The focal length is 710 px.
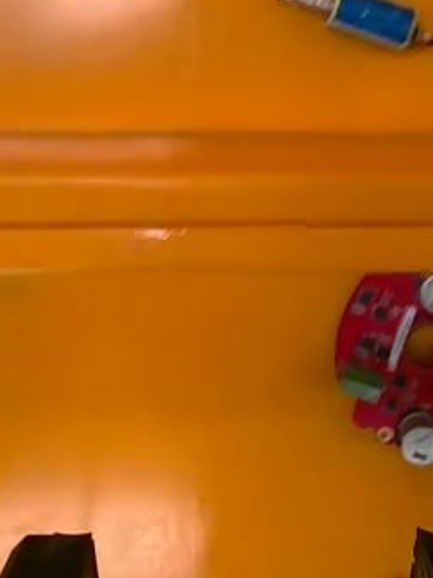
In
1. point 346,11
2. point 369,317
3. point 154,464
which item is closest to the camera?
point 346,11

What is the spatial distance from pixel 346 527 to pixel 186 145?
0.606 ft

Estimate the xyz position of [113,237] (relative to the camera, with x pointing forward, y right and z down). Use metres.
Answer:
(0.216, -0.031, -0.016)

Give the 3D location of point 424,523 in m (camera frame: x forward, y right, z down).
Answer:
(0.319, 0.094, 0.104)

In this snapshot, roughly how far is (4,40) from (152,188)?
9.9 cm

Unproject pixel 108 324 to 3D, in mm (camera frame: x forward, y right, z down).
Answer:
(293, -44, 14)

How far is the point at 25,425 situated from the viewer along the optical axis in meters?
0.31

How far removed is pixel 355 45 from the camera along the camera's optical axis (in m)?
0.26

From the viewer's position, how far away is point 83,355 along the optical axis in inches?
11.72

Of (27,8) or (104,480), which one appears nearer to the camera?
(27,8)

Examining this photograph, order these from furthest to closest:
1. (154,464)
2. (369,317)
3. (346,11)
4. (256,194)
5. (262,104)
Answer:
(154,464) → (369,317) → (262,104) → (346,11) → (256,194)

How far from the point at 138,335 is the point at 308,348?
0.07m

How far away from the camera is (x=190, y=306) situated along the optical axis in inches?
11.41

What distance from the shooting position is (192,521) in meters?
0.32

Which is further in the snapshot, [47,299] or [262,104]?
[47,299]

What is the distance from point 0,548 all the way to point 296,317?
0.17 meters

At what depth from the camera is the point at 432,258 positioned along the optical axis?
0.21 meters

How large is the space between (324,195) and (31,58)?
0.419ft

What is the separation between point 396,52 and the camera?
255mm

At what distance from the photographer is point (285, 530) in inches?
12.69

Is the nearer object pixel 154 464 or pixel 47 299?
pixel 47 299

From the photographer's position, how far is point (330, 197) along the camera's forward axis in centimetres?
20.9

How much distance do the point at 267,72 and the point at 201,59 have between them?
2.5cm
